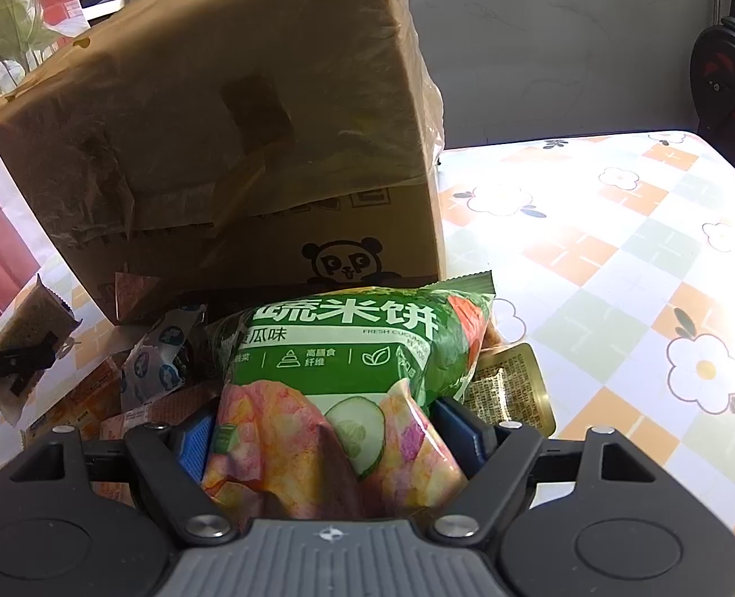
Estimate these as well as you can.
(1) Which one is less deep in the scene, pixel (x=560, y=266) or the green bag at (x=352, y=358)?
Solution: the green bag at (x=352, y=358)
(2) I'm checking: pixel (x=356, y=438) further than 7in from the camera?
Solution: no
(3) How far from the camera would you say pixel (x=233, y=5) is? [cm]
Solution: 14.0cm
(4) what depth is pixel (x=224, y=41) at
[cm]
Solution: 15.4cm
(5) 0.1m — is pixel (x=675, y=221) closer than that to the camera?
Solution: no
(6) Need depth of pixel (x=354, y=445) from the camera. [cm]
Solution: 9.7cm
